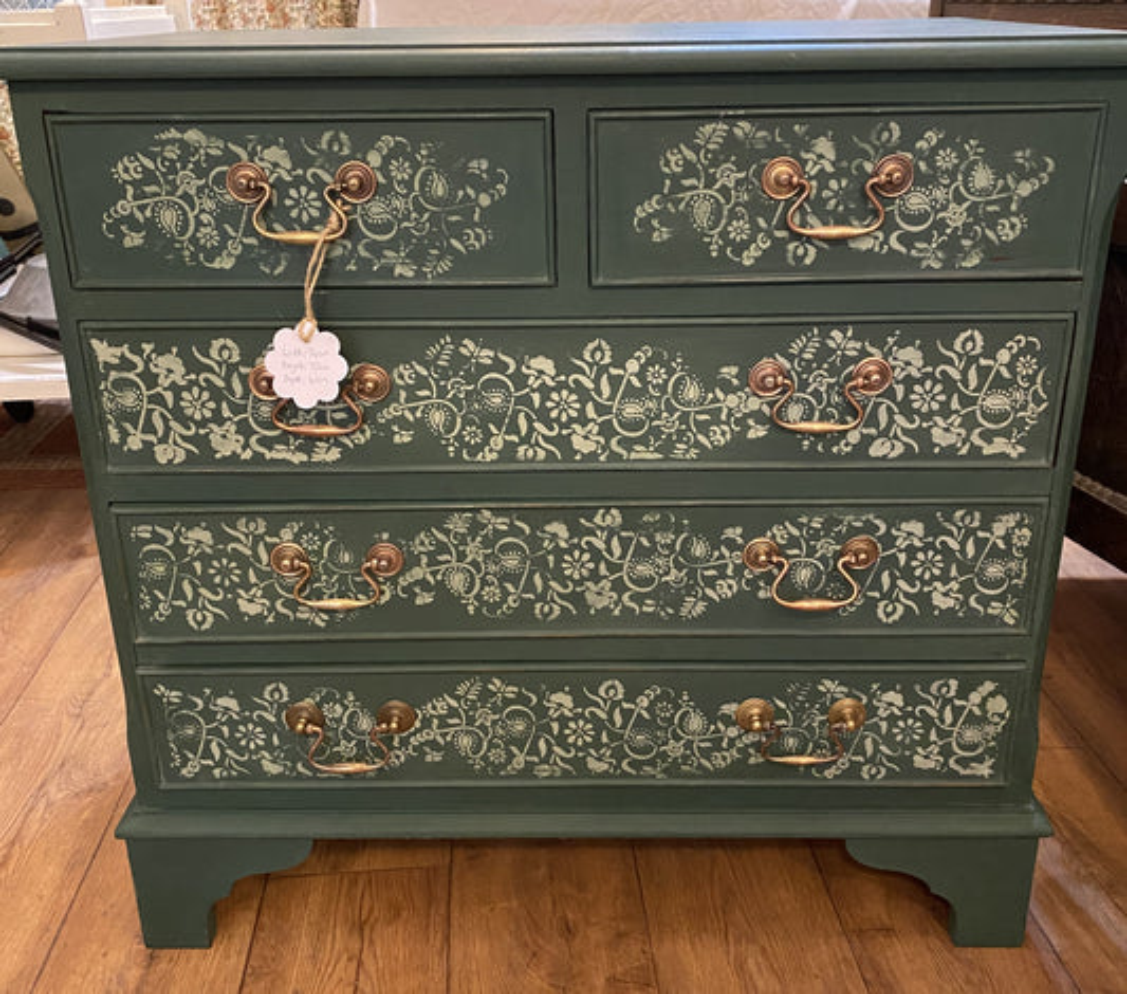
The estimated depth of the wide bottom drawer at (x=586, y=728) from the camera is 1.4m.
Straight-line distance, the wide bottom drawer at (x=586, y=728) to the brass drawer handle at (x=335, y=197): 0.4m.
In this image, the depth of the brass drawer handle at (x=335, y=197) is roughly 1.2m.
The direct distance between the surface at (x=453, y=66) and the surface at (x=305, y=576) works out to 0.4m.
From where the picture was taken, the surface at (x=328, y=512) is about 1.3m away.
The surface at (x=396, y=426) lies at roughly 1.3m from the camera.
Along the camera's viewing axis, the surface at (x=453, y=66) is 1.2m out.
From the viewpoint of this photo, the surface at (x=305, y=576) is 1.3m away.
